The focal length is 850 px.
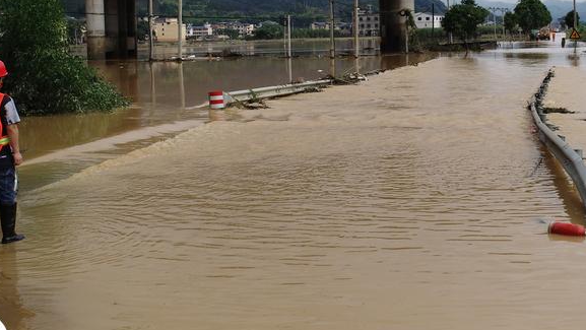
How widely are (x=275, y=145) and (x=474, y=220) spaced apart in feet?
24.2

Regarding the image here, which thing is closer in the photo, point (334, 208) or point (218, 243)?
point (218, 243)

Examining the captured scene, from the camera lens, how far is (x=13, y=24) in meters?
23.4

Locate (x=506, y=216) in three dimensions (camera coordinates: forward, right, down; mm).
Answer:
(8548, 2160, 526)

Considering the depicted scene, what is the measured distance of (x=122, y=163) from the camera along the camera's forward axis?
1384 centimetres

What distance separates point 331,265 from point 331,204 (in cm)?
272

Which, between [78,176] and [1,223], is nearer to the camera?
[1,223]

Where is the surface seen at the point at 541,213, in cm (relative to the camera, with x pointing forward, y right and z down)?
(863, 255, 50)

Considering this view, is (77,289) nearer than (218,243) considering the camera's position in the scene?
Yes

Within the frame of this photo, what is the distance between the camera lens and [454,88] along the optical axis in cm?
3020

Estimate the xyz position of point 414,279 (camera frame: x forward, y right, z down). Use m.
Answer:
(6.37, 0.91, 0.86)

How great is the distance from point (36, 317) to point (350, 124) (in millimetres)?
13451

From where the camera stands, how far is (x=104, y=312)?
5902 mm

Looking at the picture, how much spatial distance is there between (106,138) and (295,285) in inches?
474

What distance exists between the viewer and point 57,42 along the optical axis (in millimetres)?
23633

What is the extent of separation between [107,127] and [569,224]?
1455 cm

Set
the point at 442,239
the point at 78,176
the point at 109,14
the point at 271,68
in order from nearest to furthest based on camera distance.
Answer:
the point at 442,239 → the point at 78,176 → the point at 271,68 → the point at 109,14

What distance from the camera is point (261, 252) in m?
7.52

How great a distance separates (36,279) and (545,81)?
86.0 feet

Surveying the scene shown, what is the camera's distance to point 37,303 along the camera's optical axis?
6247mm

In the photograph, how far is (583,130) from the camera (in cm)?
1591

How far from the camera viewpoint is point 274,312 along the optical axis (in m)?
5.74

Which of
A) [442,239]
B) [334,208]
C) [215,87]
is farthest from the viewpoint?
[215,87]
